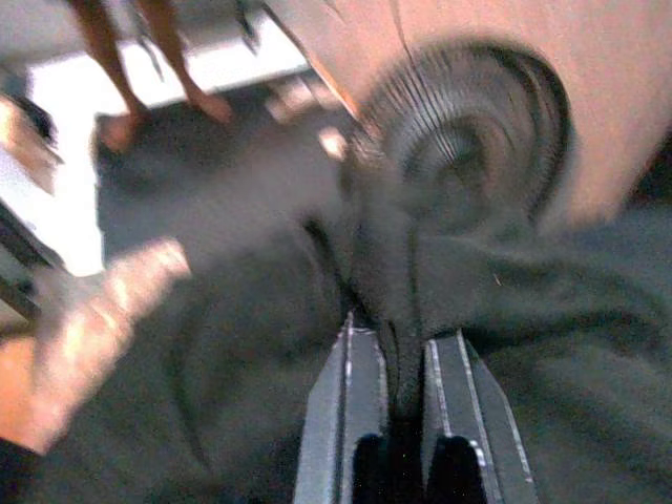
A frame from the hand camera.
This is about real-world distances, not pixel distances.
1. What is the Euclidean distance between the spot at [564, 305] and the spot at [434, 349]? Round it.
5 cm.
2. Of the spot at [434, 349] and the spot at [61, 295], is the latter farther from the camera? (Y/N)
Y.
3. What distance separates the spot at [578, 44] from the camera? Round it.
57 cm.
4. Judging by depth only, is the spot at [62, 337] nearer to the viewer than the spot at [98, 137]? (Y/N)
Y.
5. Camera distance of the spot at [197, 237]? Round it.
99 cm.
6. Can you tell how far the spot at [564, 305] is from the camera? Round it.
11 cm.
